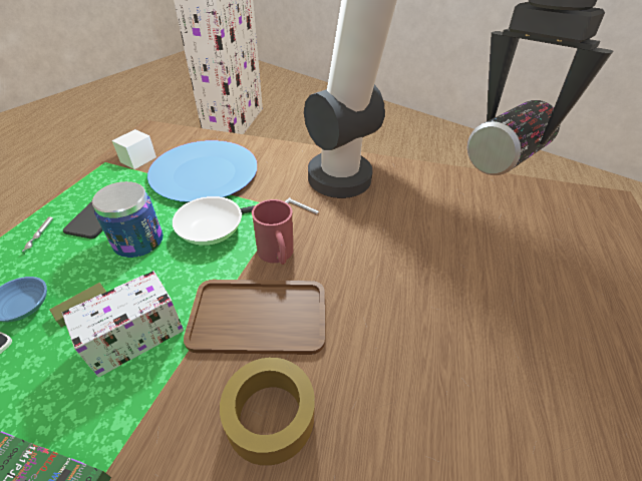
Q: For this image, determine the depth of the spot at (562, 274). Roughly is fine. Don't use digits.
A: Six hundred sixty-eight millimetres
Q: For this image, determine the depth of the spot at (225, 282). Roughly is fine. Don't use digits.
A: Six hundred twenty-two millimetres
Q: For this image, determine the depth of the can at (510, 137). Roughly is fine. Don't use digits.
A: Four hundred thirty-seven millimetres
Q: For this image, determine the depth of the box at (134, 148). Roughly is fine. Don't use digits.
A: Eight hundred thirty-seven millimetres
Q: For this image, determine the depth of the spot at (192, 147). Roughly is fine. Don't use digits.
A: Nine hundred three millimetres
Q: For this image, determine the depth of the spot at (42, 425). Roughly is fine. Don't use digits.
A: Four hundred seventy millimetres
